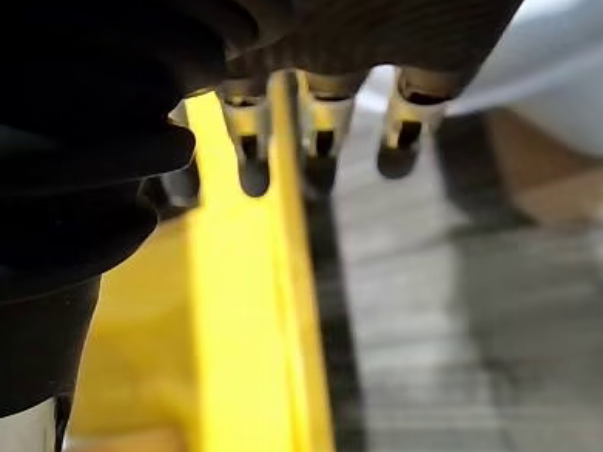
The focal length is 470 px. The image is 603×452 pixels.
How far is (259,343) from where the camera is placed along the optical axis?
51.6 cm

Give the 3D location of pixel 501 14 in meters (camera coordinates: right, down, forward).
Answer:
(0.032, -0.034, 0.079)

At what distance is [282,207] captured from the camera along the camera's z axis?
57.9cm

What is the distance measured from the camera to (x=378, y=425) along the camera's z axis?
642 millimetres

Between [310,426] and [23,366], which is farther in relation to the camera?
[310,426]

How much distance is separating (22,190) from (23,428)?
3.4 centimetres

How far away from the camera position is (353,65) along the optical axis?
93 mm

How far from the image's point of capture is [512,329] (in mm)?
571

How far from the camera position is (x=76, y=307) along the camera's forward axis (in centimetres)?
6.0

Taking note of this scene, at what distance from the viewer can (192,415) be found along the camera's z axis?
557 millimetres

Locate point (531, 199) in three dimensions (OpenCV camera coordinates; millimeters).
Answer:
(245, -27, 525)

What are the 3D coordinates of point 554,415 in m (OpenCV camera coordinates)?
(0.284, 0.215, 0.541)

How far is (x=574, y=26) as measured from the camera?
15.1 centimetres

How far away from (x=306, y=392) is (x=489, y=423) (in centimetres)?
23.5

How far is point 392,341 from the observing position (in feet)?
2.11

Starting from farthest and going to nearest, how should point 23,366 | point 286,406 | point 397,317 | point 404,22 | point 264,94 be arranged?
point 397,317
point 286,406
point 264,94
point 404,22
point 23,366

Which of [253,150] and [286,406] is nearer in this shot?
[253,150]

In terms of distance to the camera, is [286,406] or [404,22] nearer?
[404,22]

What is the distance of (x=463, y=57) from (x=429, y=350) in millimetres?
579

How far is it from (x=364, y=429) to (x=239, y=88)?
0.63 metres

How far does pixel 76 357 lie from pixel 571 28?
0.16m

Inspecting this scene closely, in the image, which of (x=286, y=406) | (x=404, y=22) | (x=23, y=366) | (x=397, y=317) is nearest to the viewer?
(x=23, y=366)

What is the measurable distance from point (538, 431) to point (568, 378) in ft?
0.23
